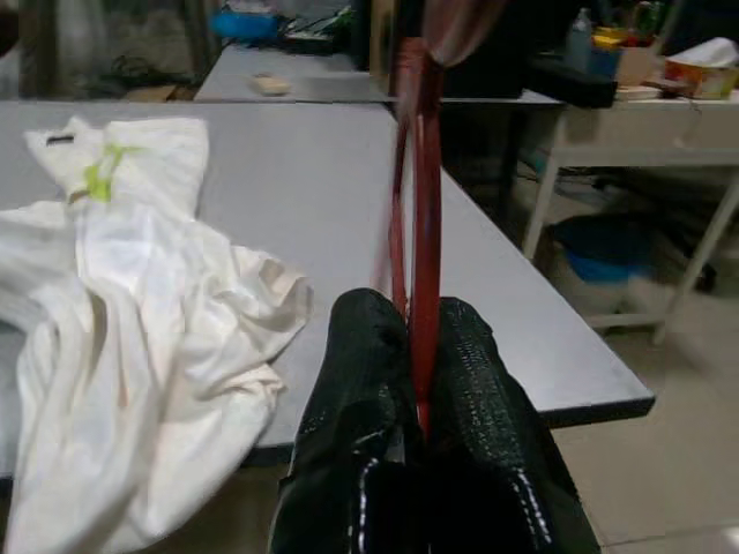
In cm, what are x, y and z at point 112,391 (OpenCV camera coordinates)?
(-11.7, 5.4, 21.6)

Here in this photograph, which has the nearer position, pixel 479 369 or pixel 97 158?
pixel 479 369

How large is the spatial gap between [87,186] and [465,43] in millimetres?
447

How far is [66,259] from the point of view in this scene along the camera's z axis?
1.048 feet

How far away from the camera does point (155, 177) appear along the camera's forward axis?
17.01 inches

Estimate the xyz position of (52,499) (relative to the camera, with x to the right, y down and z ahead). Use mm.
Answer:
(-122, 87, 183)

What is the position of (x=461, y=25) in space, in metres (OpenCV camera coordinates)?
(0.013, -0.034, 0.063)

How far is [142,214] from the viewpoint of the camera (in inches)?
13.61

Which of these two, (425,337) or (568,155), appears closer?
(425,337)

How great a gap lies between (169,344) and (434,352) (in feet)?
0.678

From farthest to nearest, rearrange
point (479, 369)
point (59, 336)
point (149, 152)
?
point (149, 152) → point (59, 336) → point (479, 369)

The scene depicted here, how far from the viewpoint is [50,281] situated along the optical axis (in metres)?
0.288

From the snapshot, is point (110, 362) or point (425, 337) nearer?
point (425, 337)

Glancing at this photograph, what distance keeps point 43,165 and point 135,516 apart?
0.463m

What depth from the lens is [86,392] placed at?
0.220 meters

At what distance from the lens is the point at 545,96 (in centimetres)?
92.9

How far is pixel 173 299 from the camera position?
271 millimetres

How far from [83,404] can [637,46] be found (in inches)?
43.65

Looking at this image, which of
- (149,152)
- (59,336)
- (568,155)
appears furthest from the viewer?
(568,155)

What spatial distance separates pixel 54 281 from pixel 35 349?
1.96 inches

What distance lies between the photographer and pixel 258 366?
25.5 centimetres

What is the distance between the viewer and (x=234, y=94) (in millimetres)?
869

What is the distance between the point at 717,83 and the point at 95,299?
3.863 feet
